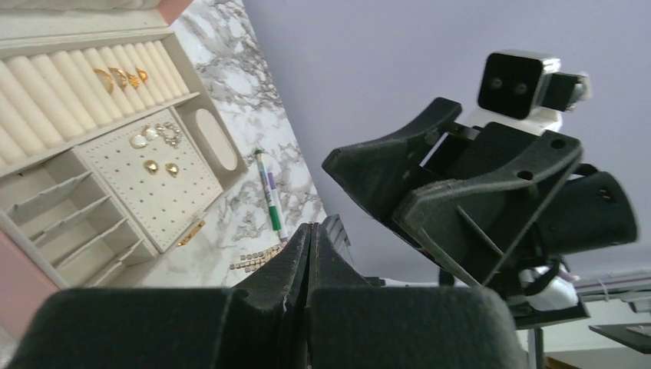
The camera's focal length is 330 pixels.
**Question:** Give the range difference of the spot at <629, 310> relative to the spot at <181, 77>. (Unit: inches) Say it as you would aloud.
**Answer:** thirteen inches

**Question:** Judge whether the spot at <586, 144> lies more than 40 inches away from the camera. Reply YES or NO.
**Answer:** NO

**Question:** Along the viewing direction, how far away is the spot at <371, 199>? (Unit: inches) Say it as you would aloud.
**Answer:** eight inches

